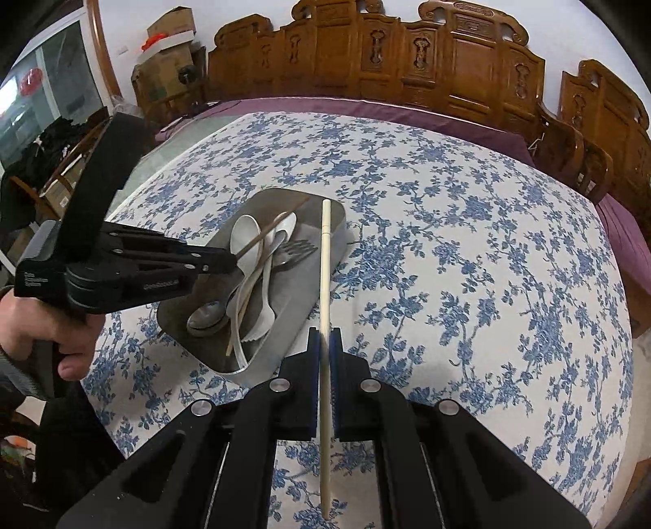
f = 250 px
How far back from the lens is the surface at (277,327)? 0.19m
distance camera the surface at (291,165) 0.43m
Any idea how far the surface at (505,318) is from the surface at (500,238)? 0.13m
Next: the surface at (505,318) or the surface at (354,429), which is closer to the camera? The surface at (354,429)
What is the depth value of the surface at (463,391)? 0.18m
